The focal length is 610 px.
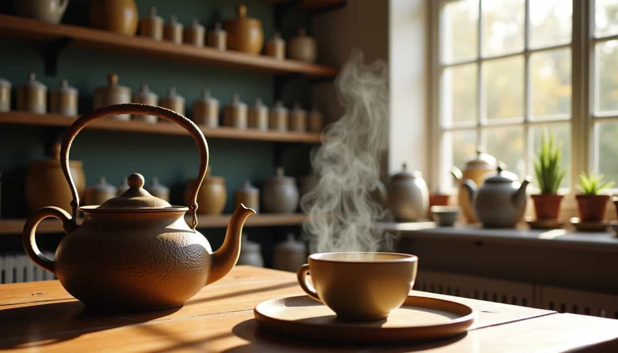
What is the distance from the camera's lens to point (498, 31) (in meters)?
3.01

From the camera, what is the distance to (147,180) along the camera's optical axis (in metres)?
3.10

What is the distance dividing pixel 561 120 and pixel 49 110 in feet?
7.42

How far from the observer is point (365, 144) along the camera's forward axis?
10.6 feet

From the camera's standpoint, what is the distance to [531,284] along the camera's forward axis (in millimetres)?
2230

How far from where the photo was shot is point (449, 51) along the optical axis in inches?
130

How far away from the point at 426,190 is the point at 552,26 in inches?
37.1

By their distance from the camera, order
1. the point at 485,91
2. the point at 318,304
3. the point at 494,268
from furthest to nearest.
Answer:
the point at 485,91, the point at 494,268, the point at 318,304

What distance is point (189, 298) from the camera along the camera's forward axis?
91 centimetres

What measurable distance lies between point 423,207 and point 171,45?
1.41 m

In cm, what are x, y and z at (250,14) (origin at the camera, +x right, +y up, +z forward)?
(-34, 94, 351)

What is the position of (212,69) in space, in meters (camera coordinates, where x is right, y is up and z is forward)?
(-0.53, 0.59, 3.32)

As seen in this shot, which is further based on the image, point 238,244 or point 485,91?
point 485,91

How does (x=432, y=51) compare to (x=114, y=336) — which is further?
(x=432, y=51)

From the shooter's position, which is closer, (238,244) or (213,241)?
(238,244)

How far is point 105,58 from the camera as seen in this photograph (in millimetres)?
2963

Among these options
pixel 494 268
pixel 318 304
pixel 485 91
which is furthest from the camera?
pixel 485 91

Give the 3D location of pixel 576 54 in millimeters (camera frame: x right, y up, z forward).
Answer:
(1173, 535, 2656)

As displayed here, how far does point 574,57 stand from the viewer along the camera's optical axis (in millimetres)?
2662

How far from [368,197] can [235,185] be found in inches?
30.3

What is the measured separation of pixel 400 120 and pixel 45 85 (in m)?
1.75

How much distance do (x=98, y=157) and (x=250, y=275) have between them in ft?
6.22

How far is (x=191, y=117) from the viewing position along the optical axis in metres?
3.04
